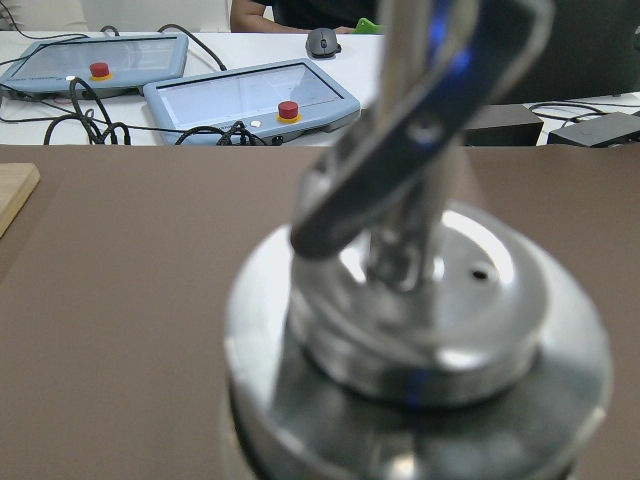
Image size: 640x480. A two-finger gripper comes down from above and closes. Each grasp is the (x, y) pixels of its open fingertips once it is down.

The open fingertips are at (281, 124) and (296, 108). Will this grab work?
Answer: Yes

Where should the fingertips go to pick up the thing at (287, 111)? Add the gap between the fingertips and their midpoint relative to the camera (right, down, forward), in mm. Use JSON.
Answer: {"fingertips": [[273, 117], [303, 115]], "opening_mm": 42, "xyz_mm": [-47, -175, 660]}

